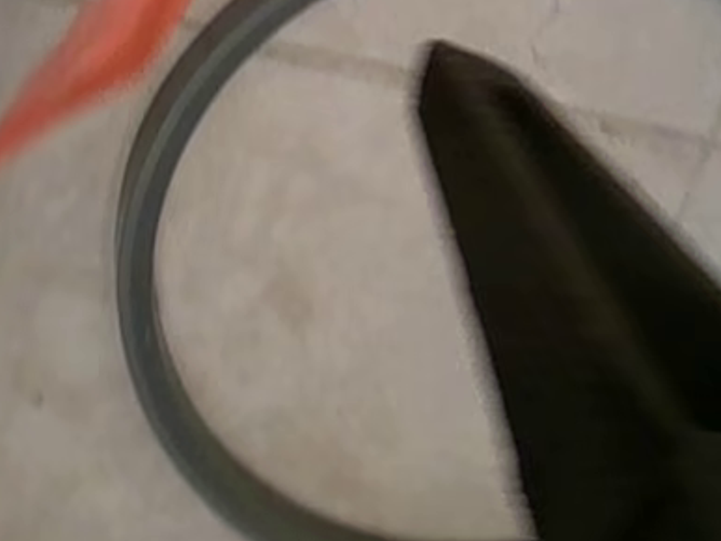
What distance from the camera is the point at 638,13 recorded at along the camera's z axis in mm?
396

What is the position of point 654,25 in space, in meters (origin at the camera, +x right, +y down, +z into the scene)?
(0.088, -0.077, 0.399)

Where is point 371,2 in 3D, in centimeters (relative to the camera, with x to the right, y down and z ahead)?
(0.3, -8.3, 38.0)

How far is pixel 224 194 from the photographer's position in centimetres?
39.5

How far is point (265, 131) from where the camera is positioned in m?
0.389

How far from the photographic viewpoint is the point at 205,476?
422mm

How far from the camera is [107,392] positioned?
414 millimetres

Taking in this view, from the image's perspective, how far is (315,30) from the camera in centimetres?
38.0

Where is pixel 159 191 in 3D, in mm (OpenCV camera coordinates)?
(-65, -25, 386)

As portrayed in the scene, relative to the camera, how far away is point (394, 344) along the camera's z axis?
0.428 meters

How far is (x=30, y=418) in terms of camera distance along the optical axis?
0.412m

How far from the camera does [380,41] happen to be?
0.385 m
